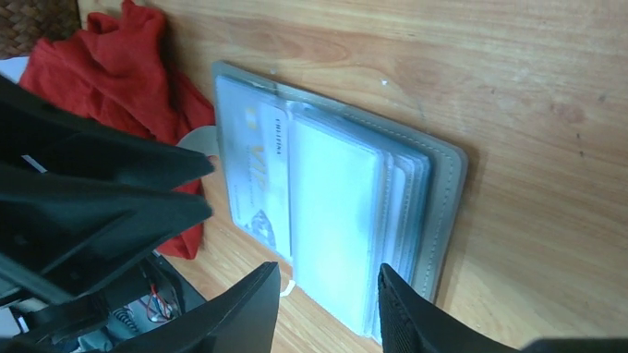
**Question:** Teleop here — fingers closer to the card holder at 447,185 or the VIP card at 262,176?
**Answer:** The card holder

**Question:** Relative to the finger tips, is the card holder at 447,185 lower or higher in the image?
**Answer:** Higher

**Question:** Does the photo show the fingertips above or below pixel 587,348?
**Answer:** Above

